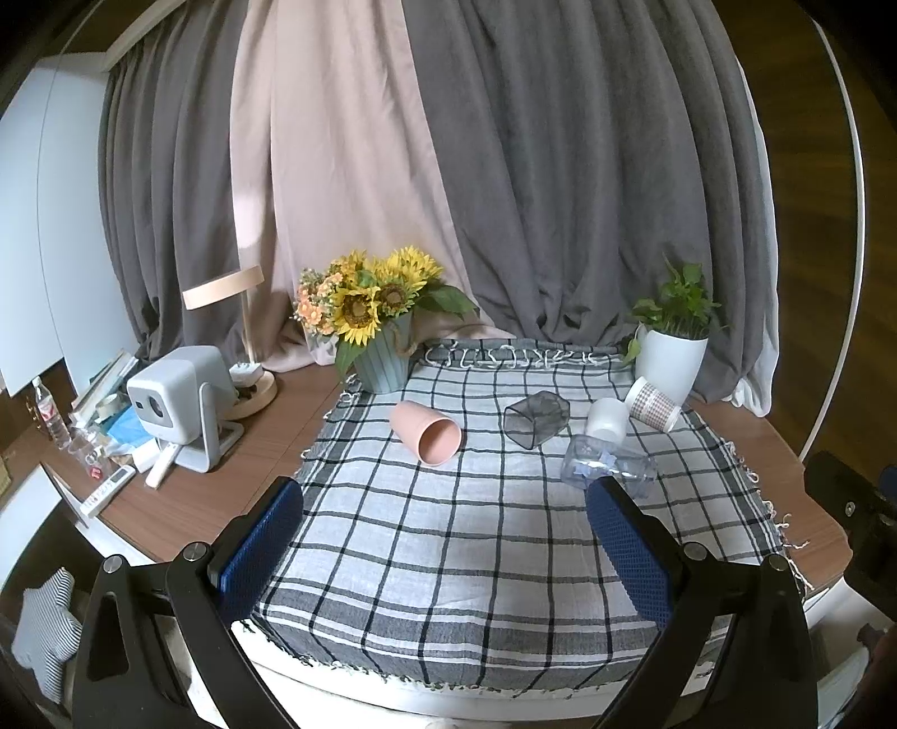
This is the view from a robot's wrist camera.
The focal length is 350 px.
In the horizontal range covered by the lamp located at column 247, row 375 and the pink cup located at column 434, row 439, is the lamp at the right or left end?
left

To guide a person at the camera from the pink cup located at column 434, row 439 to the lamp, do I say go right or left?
left

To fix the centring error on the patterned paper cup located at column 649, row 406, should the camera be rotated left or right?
right

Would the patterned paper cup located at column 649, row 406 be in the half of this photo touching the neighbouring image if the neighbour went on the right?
yes

